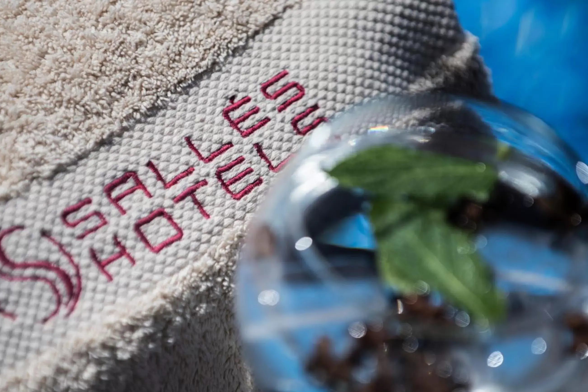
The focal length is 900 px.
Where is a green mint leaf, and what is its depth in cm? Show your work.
Pixel: (414, 174)
Edges: (334, 167), (494, 181)
Span in pixels = √((494 - 334)² + (181 - 167)²) = 161 px
True span ≈ 3.8 cm
Depth = focal length × true span / span in pixels = 900 × 3.8 / 161 = 21.2 cm
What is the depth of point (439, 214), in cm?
20.8
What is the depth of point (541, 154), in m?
0.24
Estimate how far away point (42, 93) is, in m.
0.28
